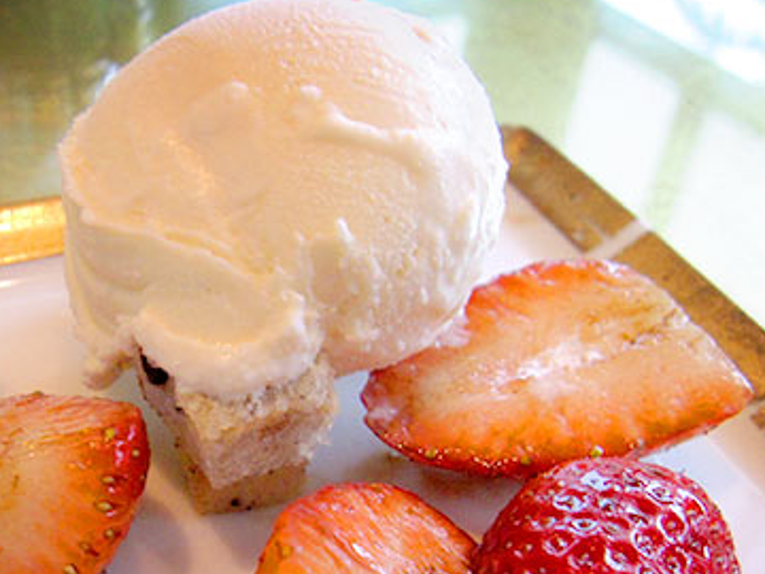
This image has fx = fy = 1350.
Input: Width of the halved strawberry at (557,375) please.
[1] 5.4 centimetres [2] 2.3 centimetres [3] 8.3 centimetres [4] 3.5 centimetres
Output: 2
Input: Measure longest side of the halved strawberry at (557,375).
[1] 14.2 centimetres [2] 4.1 centimetres [3] 7.6 centimetres [4] 26.6 centimetres
Output: 2
Input: Along the viewing direction, how far away is the halved strawberry at (557,375)?
[1] 3.3 centimetres [2] 1.5 centimetres [3] 7.1 centimetres [4] 15.4 centimetres
Output: 4
